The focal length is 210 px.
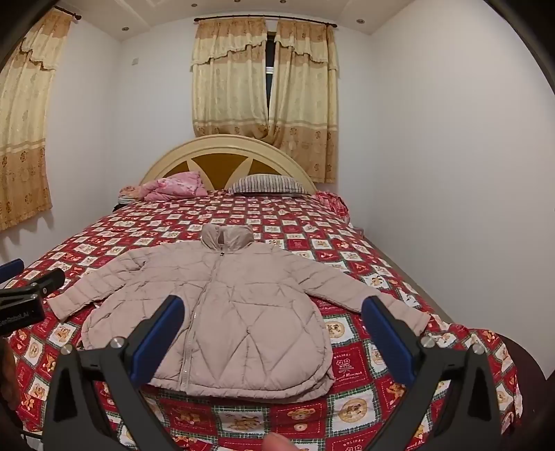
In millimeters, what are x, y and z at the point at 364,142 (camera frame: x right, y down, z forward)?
(947, -957, 1871)

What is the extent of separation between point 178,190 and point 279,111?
1146mm

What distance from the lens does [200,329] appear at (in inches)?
14.54

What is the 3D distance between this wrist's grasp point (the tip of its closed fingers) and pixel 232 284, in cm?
40.2

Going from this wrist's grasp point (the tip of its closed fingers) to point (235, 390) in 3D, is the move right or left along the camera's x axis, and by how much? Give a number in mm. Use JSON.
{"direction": "left", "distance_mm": 55}

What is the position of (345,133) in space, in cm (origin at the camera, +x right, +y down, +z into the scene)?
(74.0, -101.7, 184.6)

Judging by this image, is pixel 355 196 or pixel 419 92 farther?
pixel 355 196

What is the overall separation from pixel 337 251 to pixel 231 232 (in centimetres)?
41.1

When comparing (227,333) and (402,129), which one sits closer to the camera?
(227,333)

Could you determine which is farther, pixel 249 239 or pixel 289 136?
pixel 289 136

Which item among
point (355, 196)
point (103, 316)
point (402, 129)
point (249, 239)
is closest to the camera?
point (103, 316)

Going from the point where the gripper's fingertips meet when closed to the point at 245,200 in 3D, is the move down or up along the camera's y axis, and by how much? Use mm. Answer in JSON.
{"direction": "up", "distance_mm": 300}

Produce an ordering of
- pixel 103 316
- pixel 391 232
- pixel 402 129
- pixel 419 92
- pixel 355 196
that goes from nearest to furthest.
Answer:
pixel 103 316, pixel 419 92, pixel 402 129, pixel 391 232, pixel 355 196

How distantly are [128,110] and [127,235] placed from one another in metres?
1.742

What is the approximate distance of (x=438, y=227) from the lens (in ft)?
3.688

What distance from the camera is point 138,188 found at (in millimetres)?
1765

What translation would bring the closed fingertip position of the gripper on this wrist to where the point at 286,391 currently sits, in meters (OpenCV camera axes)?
(0.023, 0.205, 0.136)

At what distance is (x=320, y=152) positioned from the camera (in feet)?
6.204

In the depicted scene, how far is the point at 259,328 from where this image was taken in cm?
37.9

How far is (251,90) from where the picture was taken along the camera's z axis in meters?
1.657

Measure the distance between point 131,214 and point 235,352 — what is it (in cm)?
124.6

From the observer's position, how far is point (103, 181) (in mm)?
1811

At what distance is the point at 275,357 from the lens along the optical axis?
1.047ft

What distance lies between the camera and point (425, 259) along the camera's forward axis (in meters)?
1.283

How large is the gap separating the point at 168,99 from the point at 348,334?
2.351 metres

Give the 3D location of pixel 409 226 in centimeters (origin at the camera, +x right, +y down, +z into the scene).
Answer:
(112.1, -7.8, 145.8)

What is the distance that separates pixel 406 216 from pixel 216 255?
153.5cm
